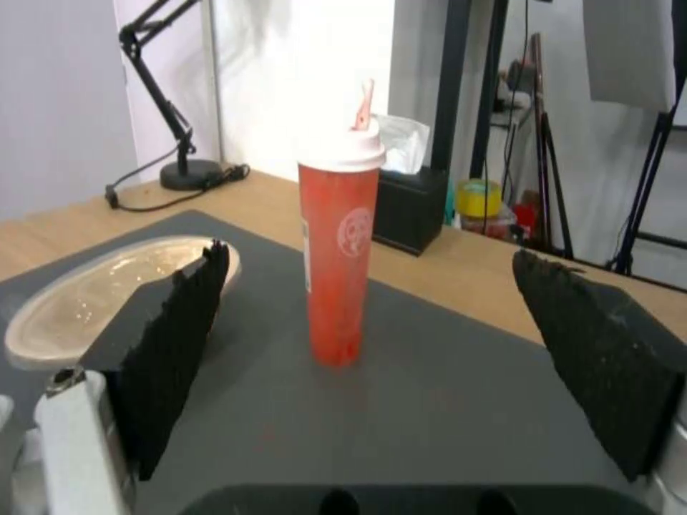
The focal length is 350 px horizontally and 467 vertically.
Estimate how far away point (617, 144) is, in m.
2.213
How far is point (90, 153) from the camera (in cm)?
106.0
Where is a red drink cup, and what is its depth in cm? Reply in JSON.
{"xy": [338, 252], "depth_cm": 32.9}
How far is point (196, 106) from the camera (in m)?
0.999
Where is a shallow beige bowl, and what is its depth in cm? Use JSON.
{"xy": [94, 290], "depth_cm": 37.5}
